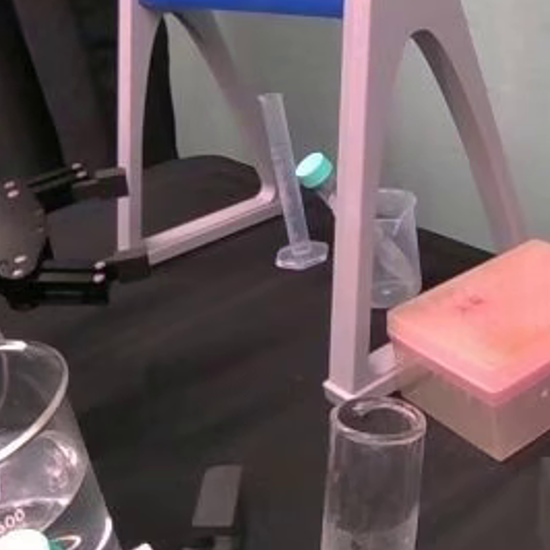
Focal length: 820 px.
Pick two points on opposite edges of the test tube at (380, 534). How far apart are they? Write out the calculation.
Real size ~ 1.8 cm
Edge pixels: (324, 530), (415, 537)
Size in the image = sqrt((415 - 324)**2 + (537 - 530)**2) = 91 px
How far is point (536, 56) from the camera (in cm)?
84.9
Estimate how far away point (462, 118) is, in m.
0.467
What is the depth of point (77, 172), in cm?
50.1
